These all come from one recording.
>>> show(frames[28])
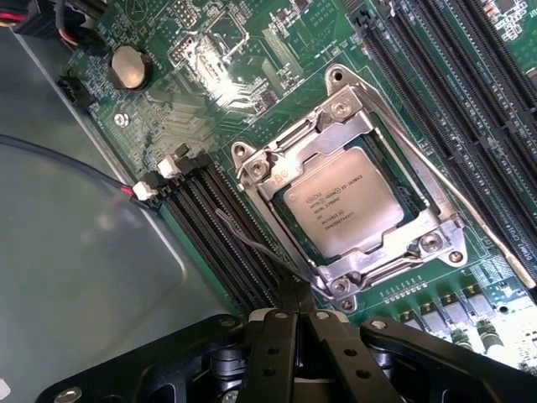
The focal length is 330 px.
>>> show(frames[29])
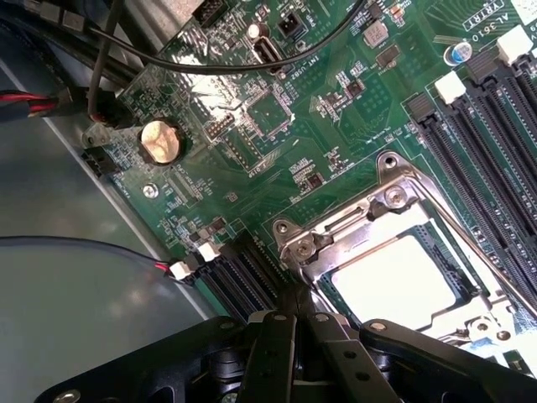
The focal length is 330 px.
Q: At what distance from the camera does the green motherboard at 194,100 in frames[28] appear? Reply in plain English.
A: 6.5 in, roughly.
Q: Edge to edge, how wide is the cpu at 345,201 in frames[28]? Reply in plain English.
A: 1.7 in or so.
